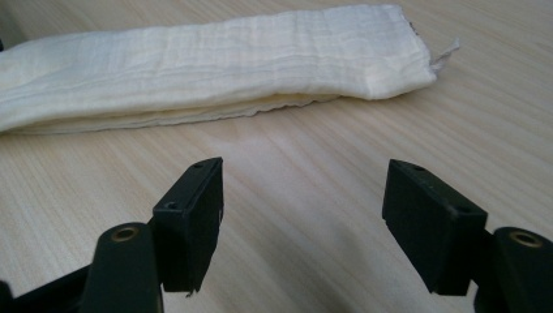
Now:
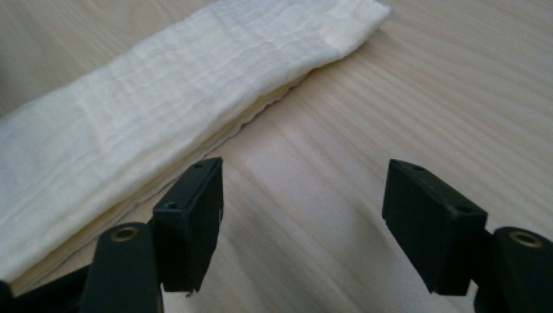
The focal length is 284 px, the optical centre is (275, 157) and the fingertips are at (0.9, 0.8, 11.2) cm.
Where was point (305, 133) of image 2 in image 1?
[299, 145]
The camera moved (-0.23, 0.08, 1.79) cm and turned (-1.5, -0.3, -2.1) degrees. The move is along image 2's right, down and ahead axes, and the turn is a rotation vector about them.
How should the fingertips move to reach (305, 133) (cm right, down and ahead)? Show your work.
Match in image 1: (299, 145)
Lens distortion: small
Without the rotation = (299, 145) rotated by (1.5, 0.3, 2.1) degrees = (301, 138)
Shift in y = 138 - 133 = 5 px, too small to triangulate
Estimated depth ≈ 13.4 cm
Right of the camera = (x - centre x) · depth / focal length = (305 - 275) · 13.4 / 284 = 1.4 cm
Down from the camera = (y - centre y) · depth / focal length = (133 - 157) · 13.4 / 284 = -1.1 cm
Offset = (right, down, depth) - fingertips = (1.4, -1.1, 13.4) - (0.9, 0.8, 11.2) = (0.5, -1.9, 2.2) cm
If I closed now, would that point be between the fingertips? no
